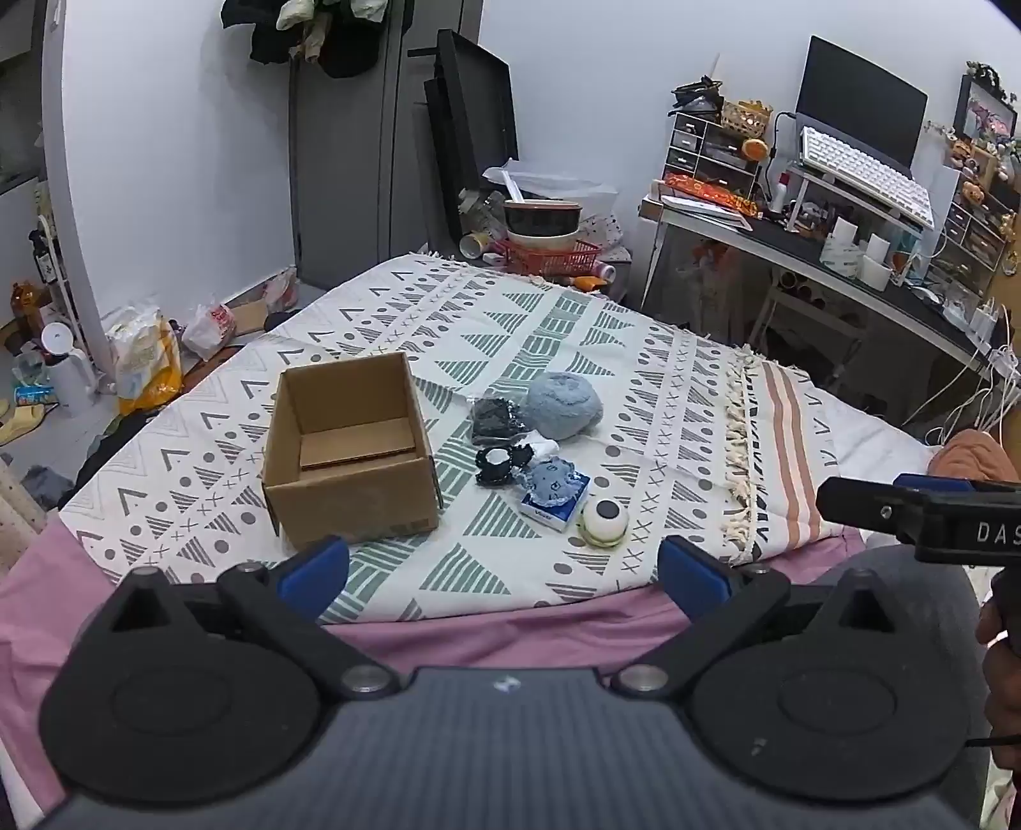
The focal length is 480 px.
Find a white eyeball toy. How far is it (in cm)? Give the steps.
Location: (604, 517)
Endpoints: (579, 517), (626, 527)
Size in pixels = sqrt((626 - 579)^2 + (527 - 517)^2) = 48 px
True size ≈ 5.0 cm
Depth = focal length * true size / size in pixels = 480 * 5.0 / 48 = 50.0 cm
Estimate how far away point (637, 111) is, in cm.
101.4
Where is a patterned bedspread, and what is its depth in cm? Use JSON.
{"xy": [710, 439], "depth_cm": 62.5}
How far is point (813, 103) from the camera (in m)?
0.767
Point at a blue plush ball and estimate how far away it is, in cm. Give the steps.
Location: (561, 405)
Endpoints: (526, 421), (592, 386)
Size in pixels = sqrt((592 - 526)^2 + (421 - 386)^2) = 75 px
True size ≈ 8.9 cm
Depth = focal length * true size / size in pixels = 480 * 8.9 / 75 = 57.0 cm
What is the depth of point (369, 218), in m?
1.568
